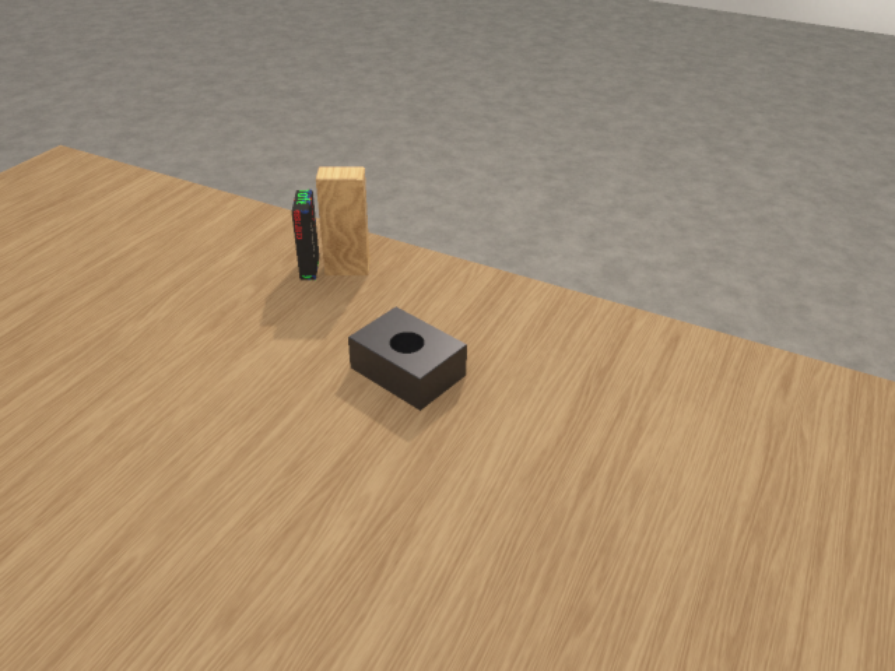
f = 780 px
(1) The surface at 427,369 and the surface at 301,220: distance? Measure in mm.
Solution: 182mm
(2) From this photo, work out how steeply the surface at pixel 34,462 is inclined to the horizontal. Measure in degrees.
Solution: 0 degrees
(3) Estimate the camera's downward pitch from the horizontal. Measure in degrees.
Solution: 38 degrees
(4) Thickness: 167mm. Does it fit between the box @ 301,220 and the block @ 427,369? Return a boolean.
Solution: False
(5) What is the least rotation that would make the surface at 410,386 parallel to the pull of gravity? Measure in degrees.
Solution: 0 degrees
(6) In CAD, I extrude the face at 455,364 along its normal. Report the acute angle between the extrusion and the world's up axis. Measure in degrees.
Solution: 89 degrees
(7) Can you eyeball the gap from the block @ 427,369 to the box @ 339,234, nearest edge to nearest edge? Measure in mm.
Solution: 87mm
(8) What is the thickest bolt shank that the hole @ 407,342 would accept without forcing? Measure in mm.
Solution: 25mm
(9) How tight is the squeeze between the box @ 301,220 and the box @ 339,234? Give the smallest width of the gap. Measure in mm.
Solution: 7mm
